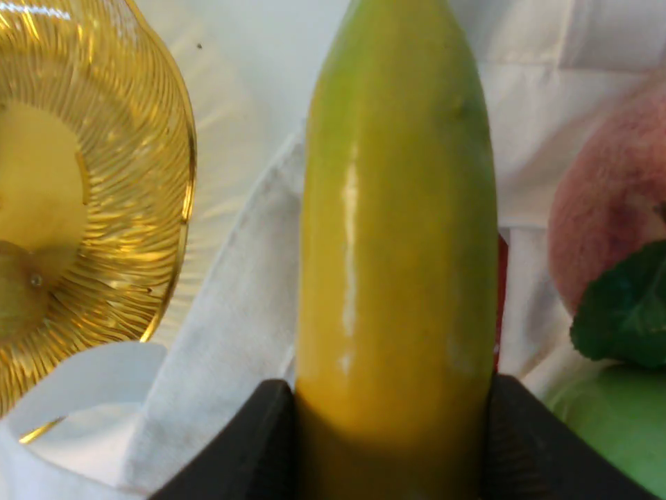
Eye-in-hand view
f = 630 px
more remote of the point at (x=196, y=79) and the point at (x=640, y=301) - the point at (x=196, y=79)
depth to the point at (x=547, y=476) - 78 millimetres
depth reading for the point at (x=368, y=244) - 94 millimetres
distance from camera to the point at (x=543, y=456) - 83 millimetres
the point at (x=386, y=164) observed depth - 94 millimetres
